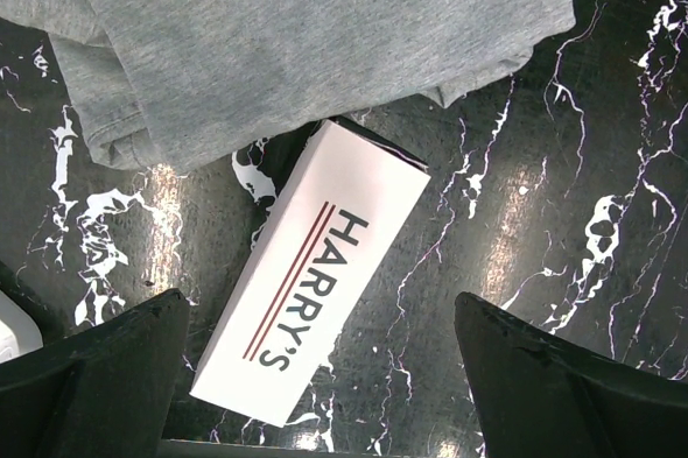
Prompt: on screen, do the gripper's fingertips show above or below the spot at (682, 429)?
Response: The gripper's fingertips appear above the spot at (682, 429) in the frame.

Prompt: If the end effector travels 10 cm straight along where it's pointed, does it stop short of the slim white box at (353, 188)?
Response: No

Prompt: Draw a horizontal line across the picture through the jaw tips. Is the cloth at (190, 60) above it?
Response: Yes.

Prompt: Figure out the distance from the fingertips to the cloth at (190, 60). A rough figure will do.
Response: I estimate 13 cm.

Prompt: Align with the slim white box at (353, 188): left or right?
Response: From what I can see, right.

